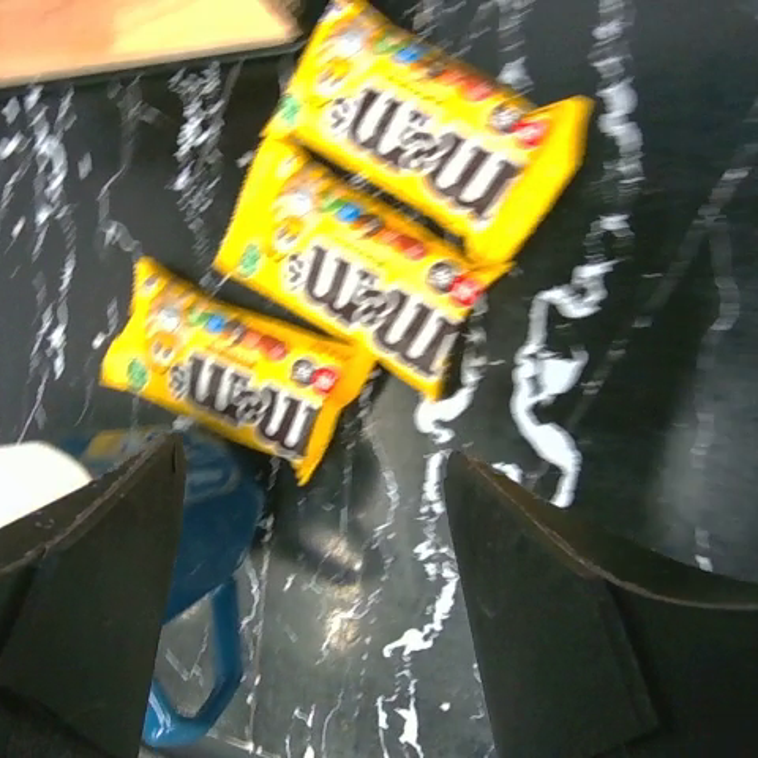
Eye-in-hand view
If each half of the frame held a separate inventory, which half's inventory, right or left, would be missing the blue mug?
right
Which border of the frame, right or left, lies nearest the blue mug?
left
